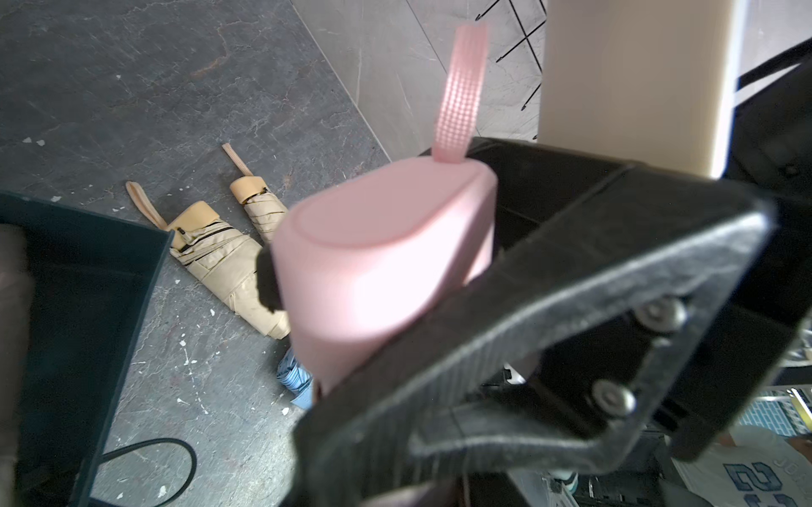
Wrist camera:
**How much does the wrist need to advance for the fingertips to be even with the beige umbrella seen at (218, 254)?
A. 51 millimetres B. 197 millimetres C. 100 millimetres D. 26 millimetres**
B

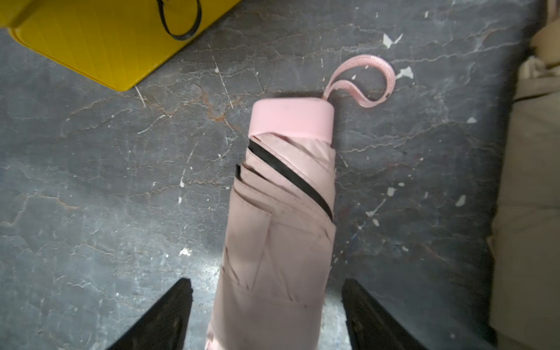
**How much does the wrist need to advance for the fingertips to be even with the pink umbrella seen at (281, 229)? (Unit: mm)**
15 millimetres.

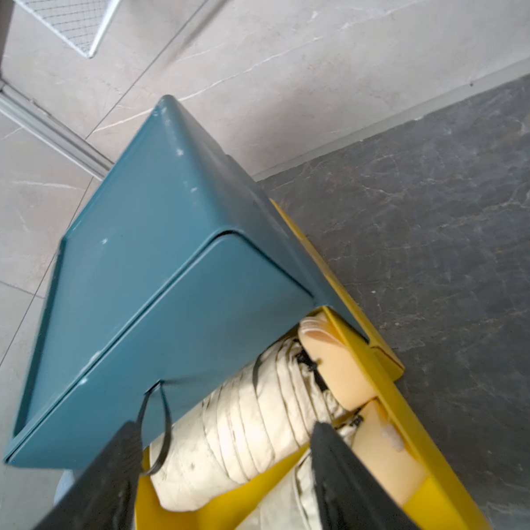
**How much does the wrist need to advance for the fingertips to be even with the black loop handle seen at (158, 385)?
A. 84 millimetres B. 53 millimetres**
B

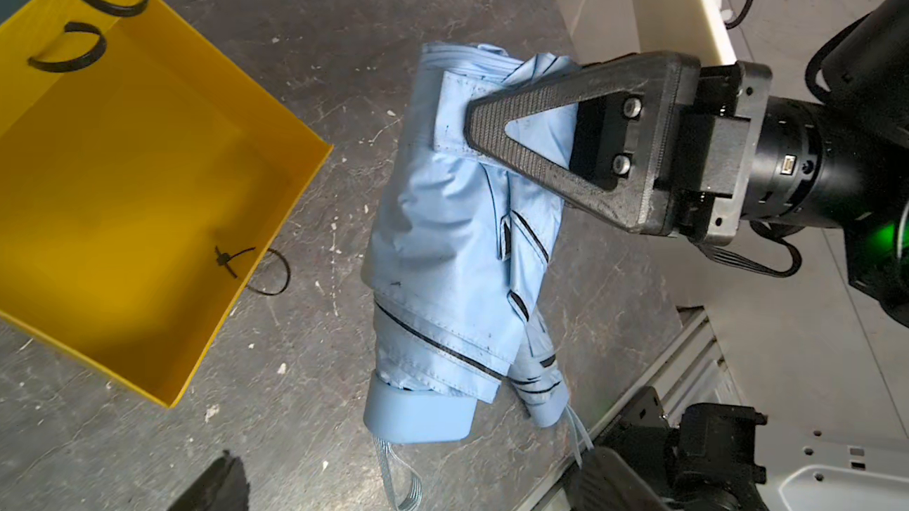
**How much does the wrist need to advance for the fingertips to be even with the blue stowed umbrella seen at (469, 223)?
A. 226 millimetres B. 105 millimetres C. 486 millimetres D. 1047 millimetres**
B

